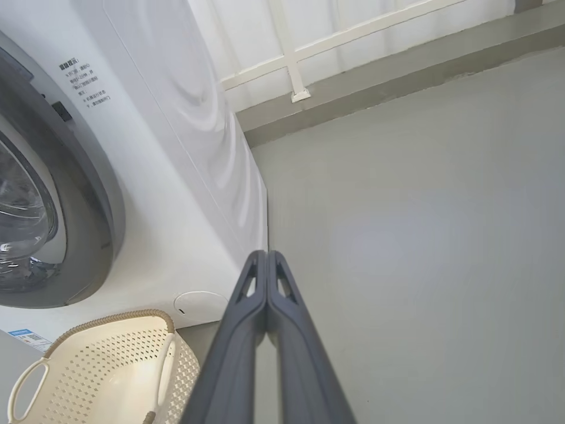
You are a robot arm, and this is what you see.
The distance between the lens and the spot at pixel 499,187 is 561mm.
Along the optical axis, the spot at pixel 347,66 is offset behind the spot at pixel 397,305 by 600mm.
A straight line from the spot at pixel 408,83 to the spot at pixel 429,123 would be 211mm long.
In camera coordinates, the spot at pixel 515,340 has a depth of 376mm.
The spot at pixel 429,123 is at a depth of 787mm.
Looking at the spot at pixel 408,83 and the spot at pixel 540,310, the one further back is the spot at pixel 408,83.
